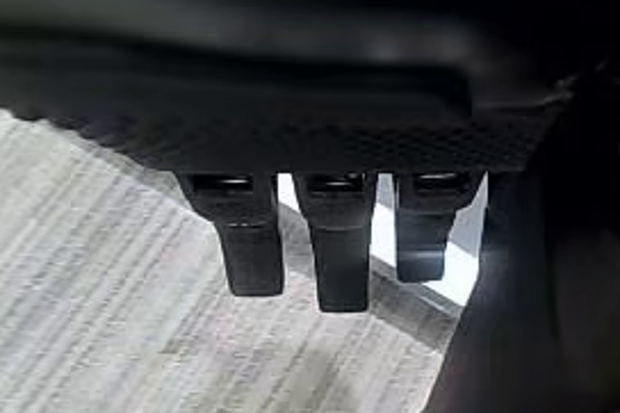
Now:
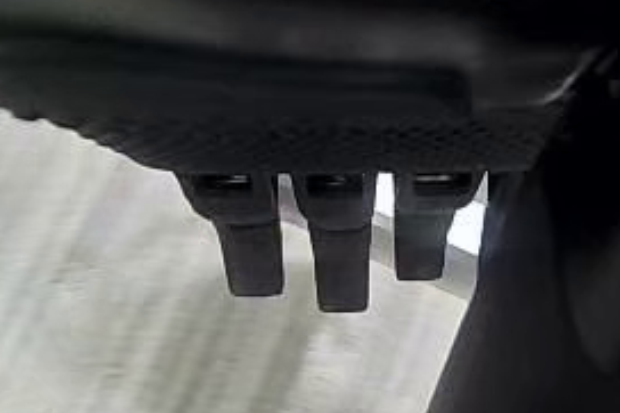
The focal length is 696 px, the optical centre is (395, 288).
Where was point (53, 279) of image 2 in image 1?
[164, 348]
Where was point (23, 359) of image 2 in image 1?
out of view
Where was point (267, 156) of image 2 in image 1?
on the gripper
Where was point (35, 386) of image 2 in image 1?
out of view
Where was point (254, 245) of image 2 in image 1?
on the gripper
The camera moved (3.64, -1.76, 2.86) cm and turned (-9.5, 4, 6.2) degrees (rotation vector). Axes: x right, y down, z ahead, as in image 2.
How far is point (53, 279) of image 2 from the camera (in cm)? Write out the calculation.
Match in image 1: (164, 348)
Lens distortion: small
Corrected for the turn = (164, 348) rotated by (9.5, -4, -6.2) degrees = (111, 260)
Parallax in x = 111 - 53 = 58 px
Pixels from centre = 111 - 395 = -284 px
Depth = (focal length * move right - pixels from centre * move ahead) / parallax = (696 * 3.64 - (-284) * 2.86) / 58 = (2533.44 - (-812.24)) / 58 = 3345.68 / 58 = 57.7 cm
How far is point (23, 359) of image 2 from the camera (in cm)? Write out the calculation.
Match in image 1: out of view, so can't triangulate
Depth by eye ≈ 57.3 cm
